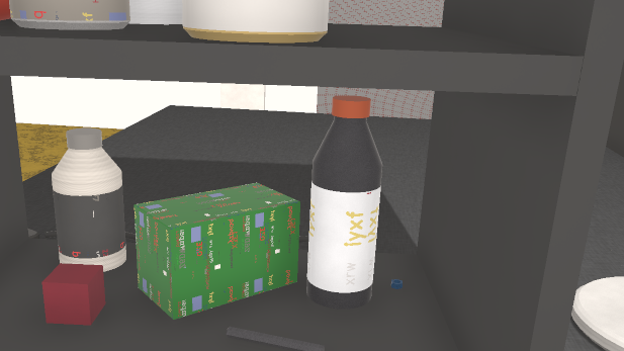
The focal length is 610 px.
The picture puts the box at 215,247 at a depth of 475 millimetres.
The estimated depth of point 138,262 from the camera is 506 millimetres.
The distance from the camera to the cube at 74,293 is 445 millimetres.
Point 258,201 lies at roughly 514 millimetres from the camera.
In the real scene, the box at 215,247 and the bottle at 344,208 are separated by 106 millimetres, point to point.
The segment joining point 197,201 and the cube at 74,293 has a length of 123 millimetres.
